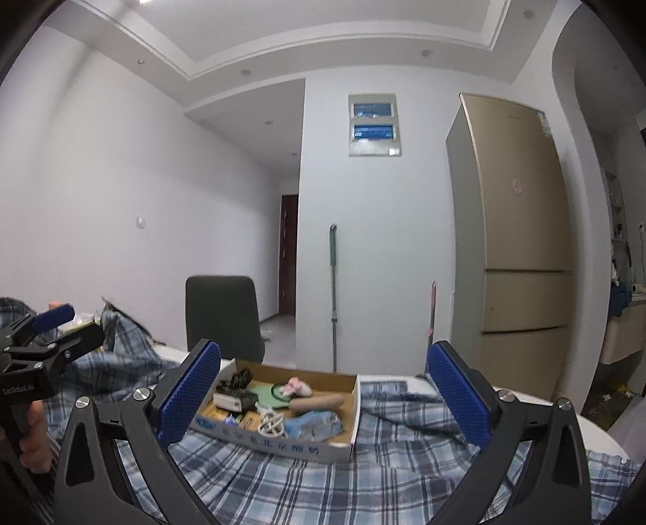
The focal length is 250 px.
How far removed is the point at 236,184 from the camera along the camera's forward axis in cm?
295.3

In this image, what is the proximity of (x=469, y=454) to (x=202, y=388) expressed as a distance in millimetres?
299

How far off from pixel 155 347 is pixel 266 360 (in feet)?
6.559

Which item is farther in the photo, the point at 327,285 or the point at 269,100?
the point at 269,100

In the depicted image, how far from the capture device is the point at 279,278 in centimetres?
439.9

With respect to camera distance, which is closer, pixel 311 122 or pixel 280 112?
pixel 311 122

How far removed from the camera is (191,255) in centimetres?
223.1

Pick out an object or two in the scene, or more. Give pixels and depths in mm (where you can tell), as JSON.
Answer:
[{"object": "blue pouch", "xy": [313, 424], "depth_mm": 284}, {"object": "pink clip", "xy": [297, 388], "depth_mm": 378}, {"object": "tan oblong case", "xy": [319, 402], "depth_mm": 307}, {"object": "white cable", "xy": [271, 424]}]

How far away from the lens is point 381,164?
4.573 feet

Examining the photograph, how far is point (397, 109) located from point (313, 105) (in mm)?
593

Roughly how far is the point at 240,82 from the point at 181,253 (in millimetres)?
1647

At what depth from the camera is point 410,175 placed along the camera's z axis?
4.437 ft

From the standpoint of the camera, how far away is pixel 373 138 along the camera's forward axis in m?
1.397

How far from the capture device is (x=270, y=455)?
0.240 metres

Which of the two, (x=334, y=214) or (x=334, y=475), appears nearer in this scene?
(x=334, y=475)

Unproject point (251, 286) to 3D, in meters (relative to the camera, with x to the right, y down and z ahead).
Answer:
(-0.337, 0.078, 1.158)

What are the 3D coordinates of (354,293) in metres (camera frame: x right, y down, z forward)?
(0.194, 0.138, 1.444)

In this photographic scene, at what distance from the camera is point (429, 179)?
1323mm
